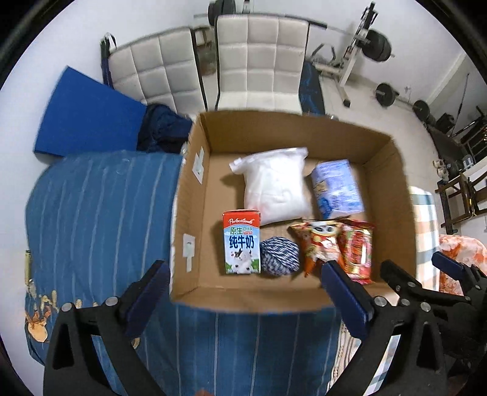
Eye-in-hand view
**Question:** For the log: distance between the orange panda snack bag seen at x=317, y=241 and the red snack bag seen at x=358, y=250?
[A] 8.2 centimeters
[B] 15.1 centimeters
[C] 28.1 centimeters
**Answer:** A

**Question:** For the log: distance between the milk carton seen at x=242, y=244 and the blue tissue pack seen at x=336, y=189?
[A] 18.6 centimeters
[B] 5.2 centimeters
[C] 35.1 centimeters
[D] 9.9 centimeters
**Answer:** A

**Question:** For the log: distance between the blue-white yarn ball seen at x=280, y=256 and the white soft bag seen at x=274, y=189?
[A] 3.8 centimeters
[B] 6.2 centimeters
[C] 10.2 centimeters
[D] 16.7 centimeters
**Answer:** C

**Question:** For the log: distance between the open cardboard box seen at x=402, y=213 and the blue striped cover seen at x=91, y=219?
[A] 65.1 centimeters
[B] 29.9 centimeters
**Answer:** A

